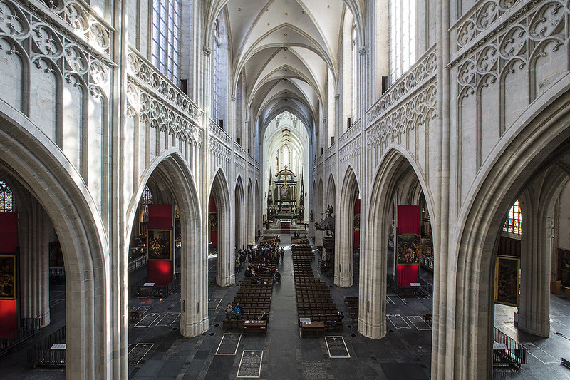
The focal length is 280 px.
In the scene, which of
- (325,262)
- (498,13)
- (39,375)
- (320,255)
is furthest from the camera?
(320,255)

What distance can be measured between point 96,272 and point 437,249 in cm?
730

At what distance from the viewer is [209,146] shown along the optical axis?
41.2 feet

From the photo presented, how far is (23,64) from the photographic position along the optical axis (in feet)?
13.9

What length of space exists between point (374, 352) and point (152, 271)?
11336mm

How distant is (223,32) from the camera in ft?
54.4

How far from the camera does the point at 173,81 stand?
10.9 metres

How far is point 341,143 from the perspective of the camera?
18.0m

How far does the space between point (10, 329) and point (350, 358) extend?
1207 centimetres

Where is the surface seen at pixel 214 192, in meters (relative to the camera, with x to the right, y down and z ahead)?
(-4.21, 0.17, 16.67)

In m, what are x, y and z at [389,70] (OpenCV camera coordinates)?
(4.17, -4.79, 11.22)

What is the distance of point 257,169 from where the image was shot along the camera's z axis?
35.4 metres

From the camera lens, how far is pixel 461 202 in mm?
5762

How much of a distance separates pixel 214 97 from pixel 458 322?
15.3 metres

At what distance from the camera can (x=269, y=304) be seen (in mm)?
13359

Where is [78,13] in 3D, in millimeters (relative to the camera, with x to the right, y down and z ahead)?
(-3786, -3219, 5133)

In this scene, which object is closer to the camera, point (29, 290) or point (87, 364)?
point (87, 364)

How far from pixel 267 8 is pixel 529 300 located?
19.6 metres

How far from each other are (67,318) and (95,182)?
2.71 metres

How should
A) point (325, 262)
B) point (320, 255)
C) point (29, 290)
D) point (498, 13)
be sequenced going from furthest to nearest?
1. point (320, 255)
2. point (325, 262)
3. point (29, 290)
4. point (498, 13)

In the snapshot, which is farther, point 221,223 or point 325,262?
point 325,262

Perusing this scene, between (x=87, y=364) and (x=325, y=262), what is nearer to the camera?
(x=87, y=364)

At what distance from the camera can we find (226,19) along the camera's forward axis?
54.6 ft
